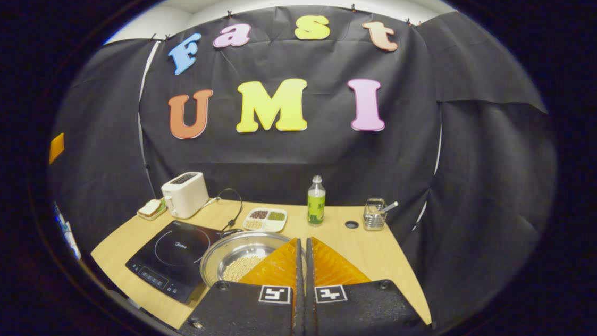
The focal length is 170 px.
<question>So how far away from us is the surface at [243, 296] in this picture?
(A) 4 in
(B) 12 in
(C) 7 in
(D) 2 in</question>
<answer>(D)</answer>
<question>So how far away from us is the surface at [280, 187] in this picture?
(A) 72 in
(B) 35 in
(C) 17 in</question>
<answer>(B)</answer>
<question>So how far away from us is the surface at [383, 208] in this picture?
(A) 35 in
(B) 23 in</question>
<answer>(B)</answer>
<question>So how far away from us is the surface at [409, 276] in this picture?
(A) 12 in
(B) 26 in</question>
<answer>(A)</answer>
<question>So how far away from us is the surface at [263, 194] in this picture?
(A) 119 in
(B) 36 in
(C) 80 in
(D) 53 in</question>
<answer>(B)</answer>
